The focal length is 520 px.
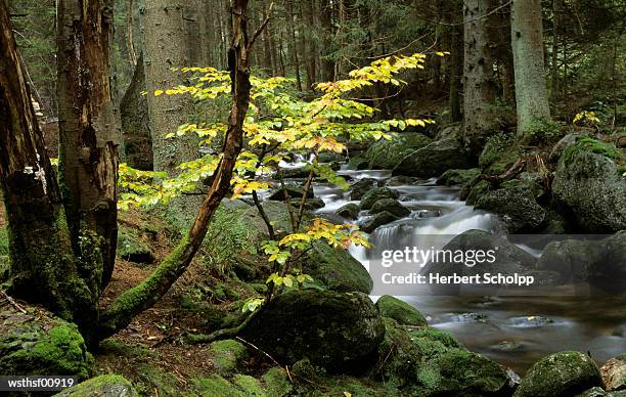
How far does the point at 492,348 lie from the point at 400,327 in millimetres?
1855

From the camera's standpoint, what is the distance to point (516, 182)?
10.5 meters

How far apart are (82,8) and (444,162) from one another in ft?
42.4

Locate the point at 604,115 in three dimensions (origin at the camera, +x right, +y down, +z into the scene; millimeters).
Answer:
(7388, -2116, 13195)

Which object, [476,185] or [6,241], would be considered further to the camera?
[476,185]

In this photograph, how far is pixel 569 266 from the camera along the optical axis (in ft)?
26.9

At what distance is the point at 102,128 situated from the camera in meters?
3.13

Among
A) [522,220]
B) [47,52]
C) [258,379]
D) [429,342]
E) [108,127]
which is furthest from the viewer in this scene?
[47,52]

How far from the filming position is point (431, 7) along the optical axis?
17656mm

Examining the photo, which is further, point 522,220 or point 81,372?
point 522,220

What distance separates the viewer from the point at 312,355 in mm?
4215

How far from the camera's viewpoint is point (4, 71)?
8.38ft

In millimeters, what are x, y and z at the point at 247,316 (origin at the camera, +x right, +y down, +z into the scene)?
(-555, 994, 4375)

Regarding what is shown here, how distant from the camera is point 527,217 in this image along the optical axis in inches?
377

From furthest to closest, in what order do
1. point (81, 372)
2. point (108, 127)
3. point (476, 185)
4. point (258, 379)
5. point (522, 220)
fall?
1. point (476, 185)
2. point (522, 220)
3. point (258, 379)
4. point (108, 127)
5. point (81, 372)

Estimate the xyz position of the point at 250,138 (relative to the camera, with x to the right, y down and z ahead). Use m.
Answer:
(-0.47, -0.45, 3.92)

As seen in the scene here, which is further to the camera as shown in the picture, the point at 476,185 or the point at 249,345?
the point at 476,185

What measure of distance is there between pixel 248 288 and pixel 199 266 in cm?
57

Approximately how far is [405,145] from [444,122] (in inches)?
89.1

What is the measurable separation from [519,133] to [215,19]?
2676 cm

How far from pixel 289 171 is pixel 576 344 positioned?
34.7 ft

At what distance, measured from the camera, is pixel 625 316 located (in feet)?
22.8

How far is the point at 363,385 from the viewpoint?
4258 millimetres
